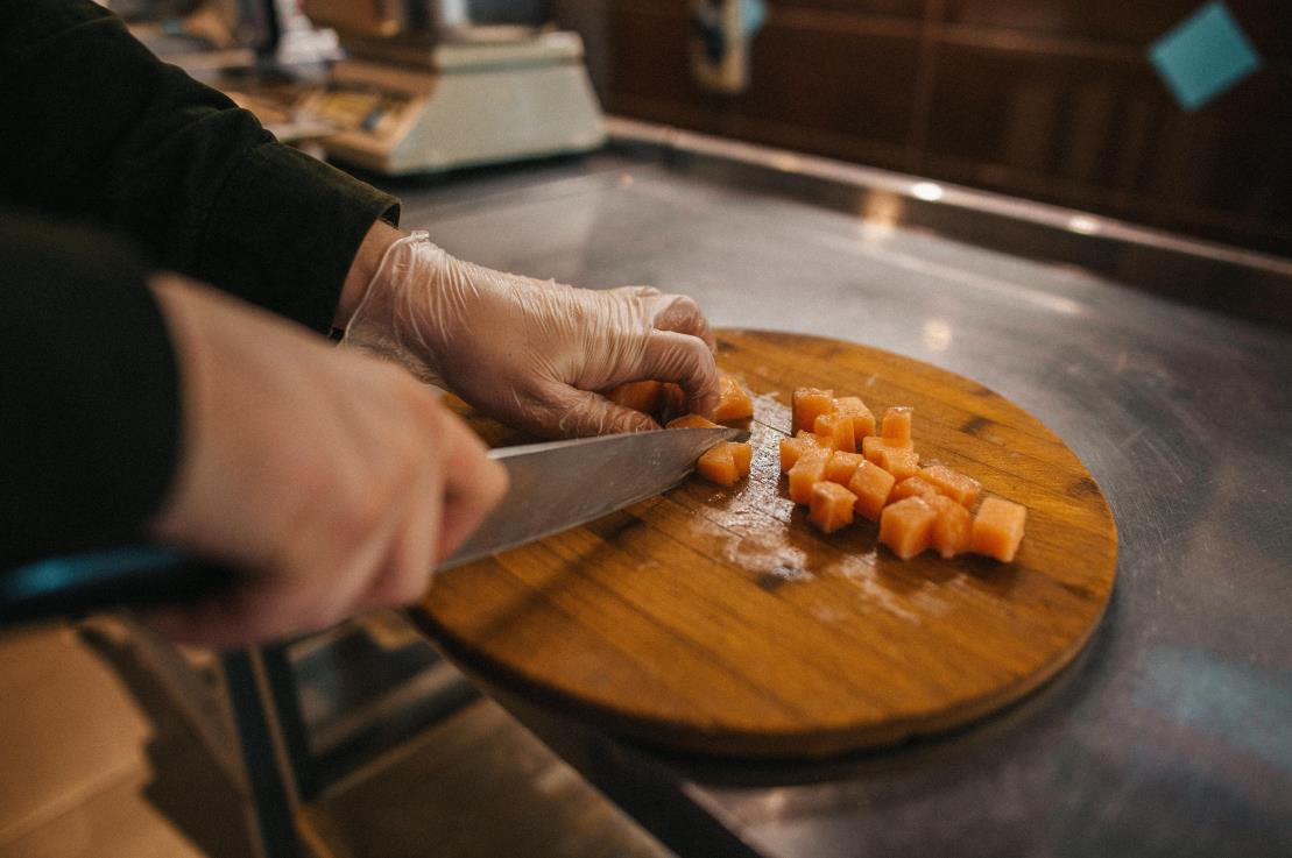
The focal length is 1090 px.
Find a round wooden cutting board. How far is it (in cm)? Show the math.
Position in the image: (792, 588)
Edge pixels: (451, 651), (1113, 526)
Size in pixels = √((1113 − 451)² + (651 − 526)²) = 674 px
Real size ≈ 25.2 cm
Depth = focal length × real size ÷ size in pixels = 1090 × 25.2 ÷ 674 = 40.8 cm
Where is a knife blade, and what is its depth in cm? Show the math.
Position in the image: (581, 483)
Edge pixels: (437, 568), (734, 429)
Size in pixels = √((734 − 437)² + (568 − 429)²) = 328 px
Real size ≈ 13.3 cm
Depth = focal length × real size ÷ size in pixels = 1090 × 13.3 ÷ 328 = 44.2 cm
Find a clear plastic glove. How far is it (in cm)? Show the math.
Position in the image: (531, 341)
Edge pixels: (358, 307), (714, 377)
Size in pixels = √((714 − 358)² + (377 − 307)²) = 363 px
Real size ≈ 16.6 cm
Depth = focal length × real size ÷ size in pixels = 1090 × 16.6 ÷ 363 = 49.8 cm
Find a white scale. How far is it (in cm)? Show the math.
Position in the image: (459, 103)
Edge pixels: (304, 112), (595, 97)
Size in pixels = √((595 − 304)² + (112 − 97)²) = 291 px
Real size ≈ 24.8 cm
Depth = focal length × real size ÷ size in pixels = 1090 × 24.8 ÷ 291 = 92.9 cm
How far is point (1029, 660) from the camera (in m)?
0.383
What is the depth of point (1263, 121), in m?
0.984
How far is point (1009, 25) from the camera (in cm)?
112.9
